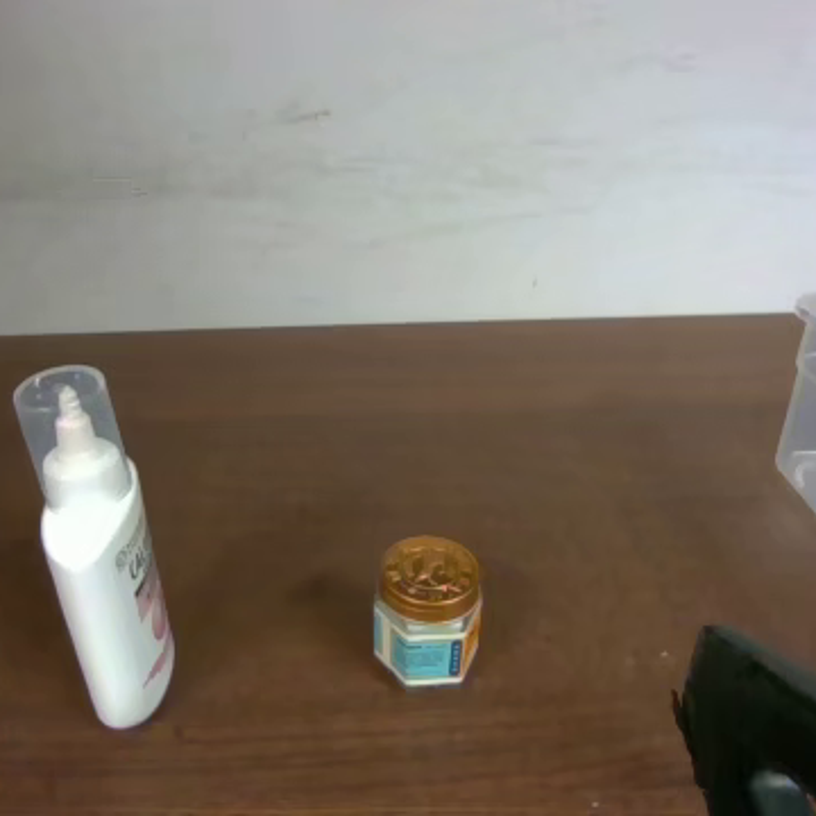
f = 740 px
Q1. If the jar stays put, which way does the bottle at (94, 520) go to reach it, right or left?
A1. right

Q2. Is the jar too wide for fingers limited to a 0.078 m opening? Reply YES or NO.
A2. NO

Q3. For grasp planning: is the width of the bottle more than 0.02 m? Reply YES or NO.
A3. YES

